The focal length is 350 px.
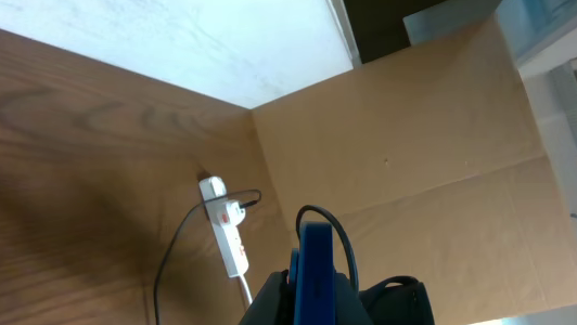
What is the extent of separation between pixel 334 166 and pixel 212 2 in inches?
26.18

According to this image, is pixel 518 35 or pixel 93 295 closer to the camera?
pixel 93 295

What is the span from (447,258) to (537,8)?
3.244m

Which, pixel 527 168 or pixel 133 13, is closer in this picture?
pixel 133 13

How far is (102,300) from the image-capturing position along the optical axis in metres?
0.434

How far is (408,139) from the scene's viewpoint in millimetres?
990

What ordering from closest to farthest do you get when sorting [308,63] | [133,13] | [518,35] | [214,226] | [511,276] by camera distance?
[133,13] → [214,226] → [308,63] → [511,276] → [518,35]

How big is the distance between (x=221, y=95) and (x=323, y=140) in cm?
33.0

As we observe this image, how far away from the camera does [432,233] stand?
97.5 centimetres

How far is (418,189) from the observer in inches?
38.75

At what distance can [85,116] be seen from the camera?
1.653ft

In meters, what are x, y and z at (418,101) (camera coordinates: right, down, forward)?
(0.368, -0.174, 0.979)

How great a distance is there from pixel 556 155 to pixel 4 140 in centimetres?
366.5

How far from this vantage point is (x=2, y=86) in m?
0.407

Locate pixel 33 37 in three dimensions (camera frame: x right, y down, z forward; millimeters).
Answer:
(-320, -157, 462)

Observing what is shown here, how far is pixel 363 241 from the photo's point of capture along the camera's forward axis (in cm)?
103.7

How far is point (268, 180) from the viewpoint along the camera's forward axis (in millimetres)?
1116

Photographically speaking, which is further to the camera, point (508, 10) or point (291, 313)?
point (508, 10)

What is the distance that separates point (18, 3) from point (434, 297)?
107.3 cm

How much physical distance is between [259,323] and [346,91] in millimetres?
1028

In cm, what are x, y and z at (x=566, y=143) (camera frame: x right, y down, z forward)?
(242.4, -16.7, 289.3)

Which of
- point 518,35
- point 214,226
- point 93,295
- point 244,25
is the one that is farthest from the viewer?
point 518,35

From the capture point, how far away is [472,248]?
0.943 meters
